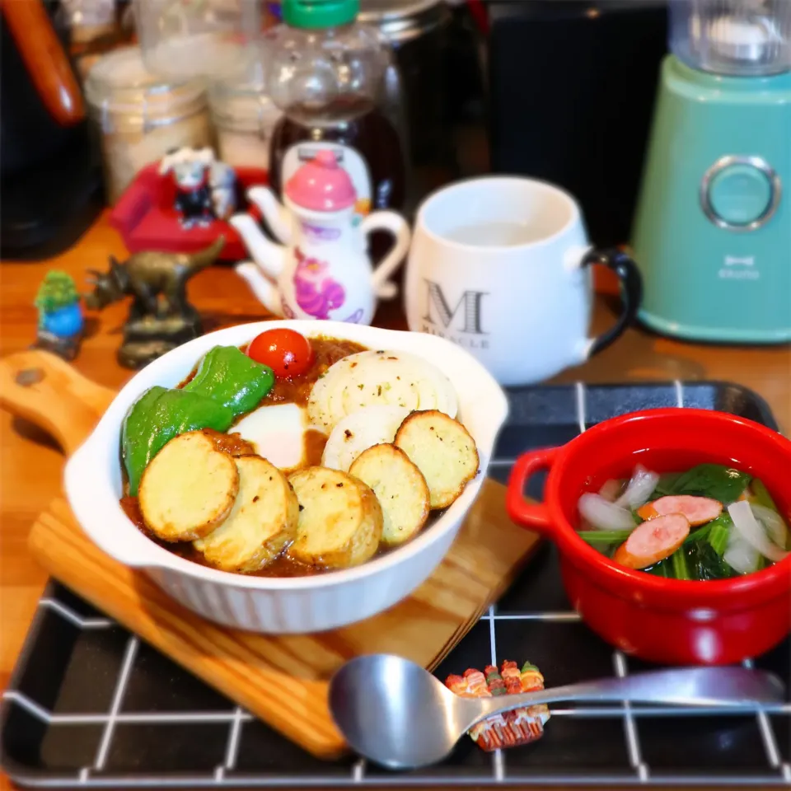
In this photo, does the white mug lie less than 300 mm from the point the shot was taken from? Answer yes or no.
no
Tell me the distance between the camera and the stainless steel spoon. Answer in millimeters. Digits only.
600
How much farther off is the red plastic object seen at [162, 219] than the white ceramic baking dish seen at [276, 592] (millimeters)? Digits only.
294
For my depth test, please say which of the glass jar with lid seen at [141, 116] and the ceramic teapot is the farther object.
glass jar with lid
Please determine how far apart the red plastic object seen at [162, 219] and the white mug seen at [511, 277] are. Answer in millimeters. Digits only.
261
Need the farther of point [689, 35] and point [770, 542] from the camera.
point [689, 35]
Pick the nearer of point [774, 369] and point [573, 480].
point [573, 480]
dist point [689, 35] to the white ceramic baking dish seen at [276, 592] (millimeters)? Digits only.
393
